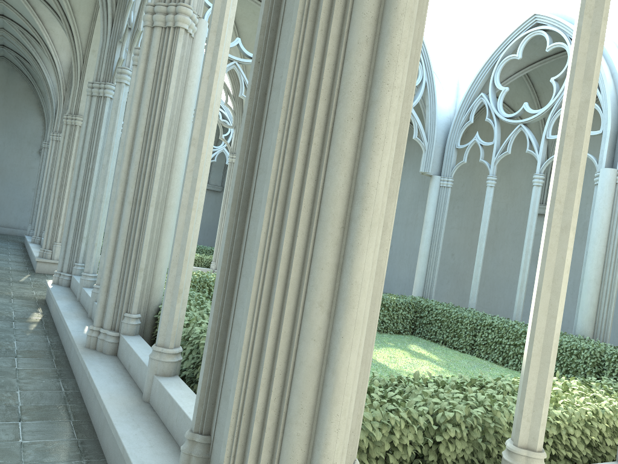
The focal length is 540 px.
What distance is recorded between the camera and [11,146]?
951 inches

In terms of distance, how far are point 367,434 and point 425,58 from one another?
11.9 m

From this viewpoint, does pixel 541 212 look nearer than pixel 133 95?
No

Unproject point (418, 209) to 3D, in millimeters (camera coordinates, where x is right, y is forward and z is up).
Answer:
(4286, 20940, 862)

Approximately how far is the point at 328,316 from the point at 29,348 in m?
5.61

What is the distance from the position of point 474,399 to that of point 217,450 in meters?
2.02

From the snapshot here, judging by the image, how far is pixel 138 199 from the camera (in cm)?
560

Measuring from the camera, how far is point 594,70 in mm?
3264

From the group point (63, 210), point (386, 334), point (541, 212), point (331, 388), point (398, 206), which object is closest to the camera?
point (331, 388)

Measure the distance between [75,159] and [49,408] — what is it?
33.6 feet

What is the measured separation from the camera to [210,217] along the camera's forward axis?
2895 cm

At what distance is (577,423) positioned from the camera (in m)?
4.21

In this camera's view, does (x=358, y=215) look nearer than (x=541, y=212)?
Yes

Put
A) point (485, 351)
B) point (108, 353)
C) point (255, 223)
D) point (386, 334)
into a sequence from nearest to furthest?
point (255, 223) → point (108, 353) → point (485, 351) → point (386, 334)

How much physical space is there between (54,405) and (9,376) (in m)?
0.95

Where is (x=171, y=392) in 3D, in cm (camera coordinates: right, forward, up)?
(-100, 390, -117)

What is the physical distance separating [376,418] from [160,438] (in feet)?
4.86

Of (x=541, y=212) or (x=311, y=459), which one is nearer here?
(x=311, y=459)

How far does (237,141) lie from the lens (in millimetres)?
16009

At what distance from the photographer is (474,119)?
1905cm

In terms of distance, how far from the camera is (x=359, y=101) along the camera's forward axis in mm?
2268

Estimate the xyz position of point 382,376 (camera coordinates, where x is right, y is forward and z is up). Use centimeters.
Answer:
(107, 775, -209)

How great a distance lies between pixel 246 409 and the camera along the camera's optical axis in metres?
2.29
